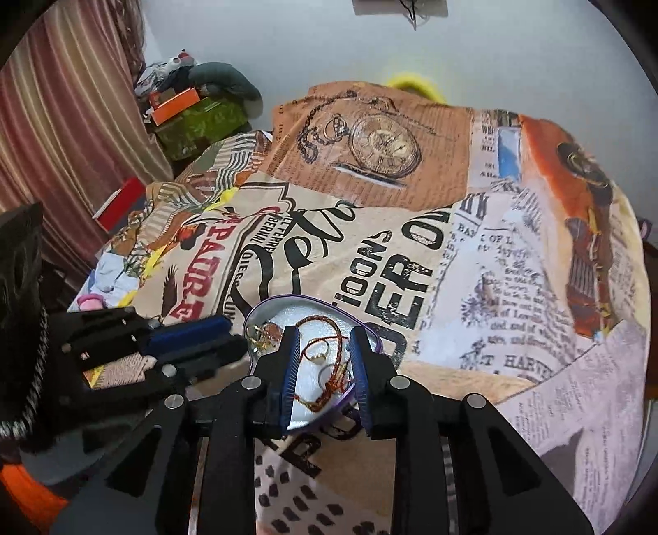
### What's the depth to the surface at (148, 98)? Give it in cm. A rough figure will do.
101 cm

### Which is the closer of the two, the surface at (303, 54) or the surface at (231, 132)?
the surface at (303, 54)

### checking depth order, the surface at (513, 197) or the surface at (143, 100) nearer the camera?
the surface at (513, 197)

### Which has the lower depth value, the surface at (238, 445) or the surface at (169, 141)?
the surface at (238, 445)

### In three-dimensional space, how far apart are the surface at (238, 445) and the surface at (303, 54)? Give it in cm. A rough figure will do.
148 cm

